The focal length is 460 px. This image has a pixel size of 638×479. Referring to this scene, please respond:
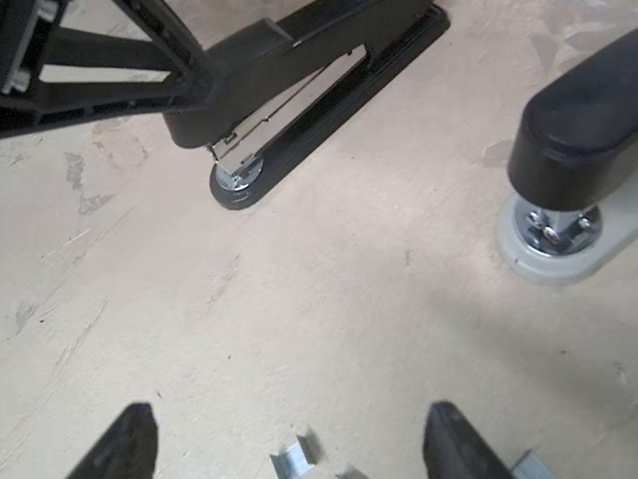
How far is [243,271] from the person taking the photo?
22.6 cm

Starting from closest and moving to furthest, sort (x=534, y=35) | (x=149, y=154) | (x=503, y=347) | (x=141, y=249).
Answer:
(x=503, y=347)
(x=534, y=35)
(x=141, y=249)
(x=149, y=154)

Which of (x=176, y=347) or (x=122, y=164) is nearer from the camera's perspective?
(x=176, y=347)

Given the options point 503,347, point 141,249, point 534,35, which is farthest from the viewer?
point 141,249

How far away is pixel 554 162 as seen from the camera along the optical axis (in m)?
0.13

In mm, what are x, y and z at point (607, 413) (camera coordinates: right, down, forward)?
(90, 50, 160)

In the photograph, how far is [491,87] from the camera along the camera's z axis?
216mm

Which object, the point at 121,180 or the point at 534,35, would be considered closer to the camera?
the point at 534,35

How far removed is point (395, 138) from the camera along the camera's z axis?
0.22 metres

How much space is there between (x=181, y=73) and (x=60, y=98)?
1.81 inches

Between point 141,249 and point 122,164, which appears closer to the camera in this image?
point 141,249

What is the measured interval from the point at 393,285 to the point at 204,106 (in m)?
0.10

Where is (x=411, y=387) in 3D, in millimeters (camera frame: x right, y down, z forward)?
(33, 50, 182)

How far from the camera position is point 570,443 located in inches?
6.33

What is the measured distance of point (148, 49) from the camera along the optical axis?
0.581ft

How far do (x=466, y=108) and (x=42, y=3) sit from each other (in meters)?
0.18

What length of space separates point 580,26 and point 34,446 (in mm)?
323

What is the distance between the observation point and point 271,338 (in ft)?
0.69

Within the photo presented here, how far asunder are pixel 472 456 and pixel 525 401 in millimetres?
96

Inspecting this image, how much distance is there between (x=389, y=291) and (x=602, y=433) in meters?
0.08

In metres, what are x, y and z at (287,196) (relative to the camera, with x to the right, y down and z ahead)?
(-0.017, -0.021, 0.234)

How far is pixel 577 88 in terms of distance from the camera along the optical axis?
0.13 metres

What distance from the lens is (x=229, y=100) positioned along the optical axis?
0.19m
